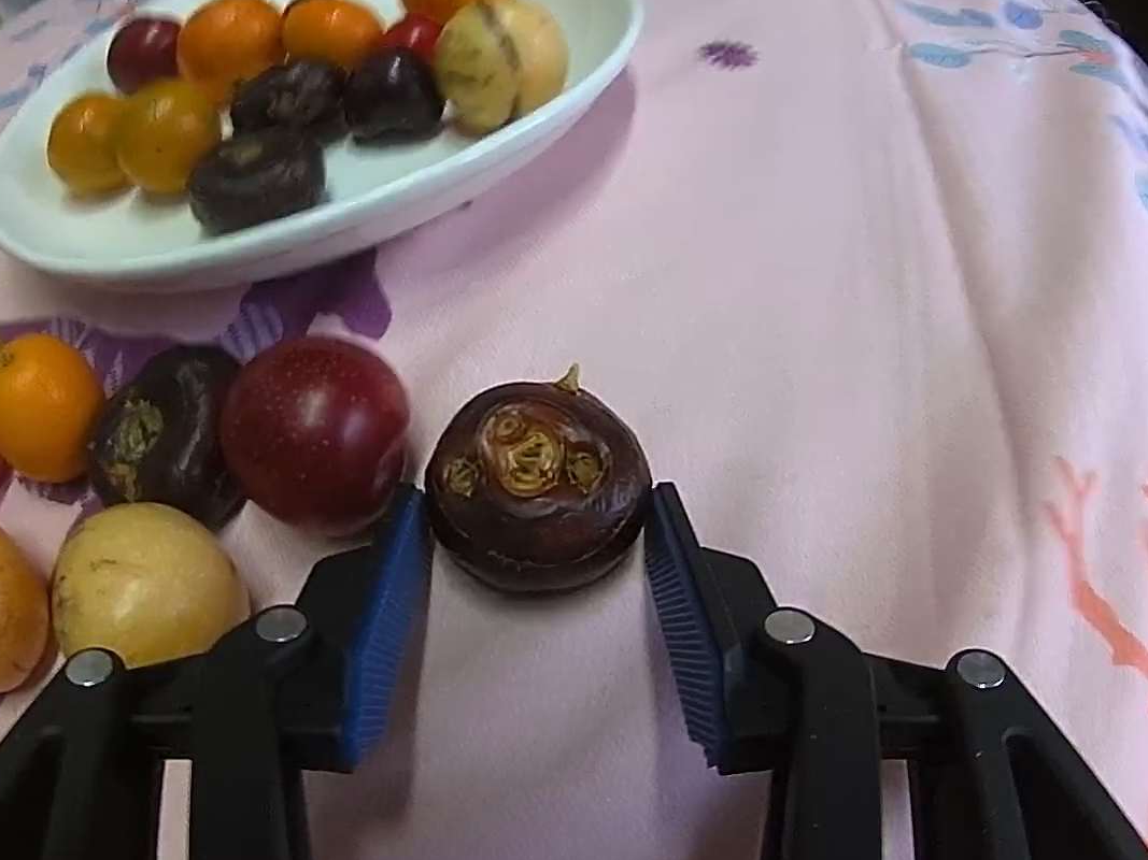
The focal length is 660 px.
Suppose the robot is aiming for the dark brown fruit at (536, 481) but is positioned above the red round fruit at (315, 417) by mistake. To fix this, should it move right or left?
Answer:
right
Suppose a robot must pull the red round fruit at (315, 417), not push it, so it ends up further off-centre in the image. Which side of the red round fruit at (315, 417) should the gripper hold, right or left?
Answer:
left
